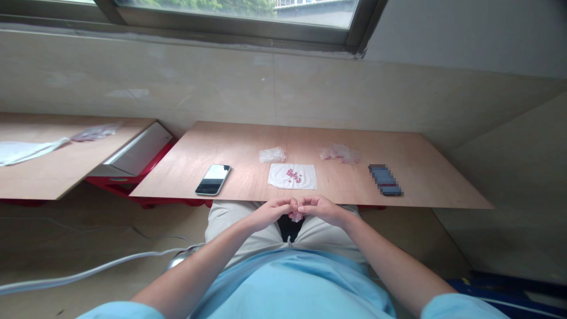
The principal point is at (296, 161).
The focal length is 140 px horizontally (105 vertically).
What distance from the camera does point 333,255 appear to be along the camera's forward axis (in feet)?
1.239

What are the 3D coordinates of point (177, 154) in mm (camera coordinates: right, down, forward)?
(-475, -39, 578)

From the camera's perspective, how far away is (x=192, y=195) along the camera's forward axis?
454 millimetres

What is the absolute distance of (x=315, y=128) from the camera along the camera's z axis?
77.9 centimetres

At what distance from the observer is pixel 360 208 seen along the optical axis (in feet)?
3.472

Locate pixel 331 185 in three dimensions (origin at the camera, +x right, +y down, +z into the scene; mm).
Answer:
(130, 117, 524)

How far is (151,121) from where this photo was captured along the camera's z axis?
2.350 feet

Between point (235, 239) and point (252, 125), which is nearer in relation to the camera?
point (235, 239)

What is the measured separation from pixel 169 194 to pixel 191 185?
0.063 metres

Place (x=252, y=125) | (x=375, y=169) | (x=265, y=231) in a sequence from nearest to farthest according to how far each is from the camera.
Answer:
(x=265, y=231) → (x=375, y=169) → (x=252, y=125)

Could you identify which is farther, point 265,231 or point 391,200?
point 391,200

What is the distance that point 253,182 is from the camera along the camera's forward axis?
51.1 cm

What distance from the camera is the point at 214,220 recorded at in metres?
0.429

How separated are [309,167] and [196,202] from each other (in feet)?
2.925

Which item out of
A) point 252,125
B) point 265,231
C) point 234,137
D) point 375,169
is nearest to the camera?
point 265,231

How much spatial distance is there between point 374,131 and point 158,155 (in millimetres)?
1155

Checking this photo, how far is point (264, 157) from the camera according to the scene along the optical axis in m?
0.587

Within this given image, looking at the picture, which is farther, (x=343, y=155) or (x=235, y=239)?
(x=343, y=155)

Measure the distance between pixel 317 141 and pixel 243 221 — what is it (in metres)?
0.535

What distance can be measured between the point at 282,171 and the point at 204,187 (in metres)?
0.268

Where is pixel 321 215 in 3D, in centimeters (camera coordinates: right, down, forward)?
(5.8, 16.1, 32.6)

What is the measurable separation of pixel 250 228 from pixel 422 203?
0.575 m

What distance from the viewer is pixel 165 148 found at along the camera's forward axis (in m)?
0.781
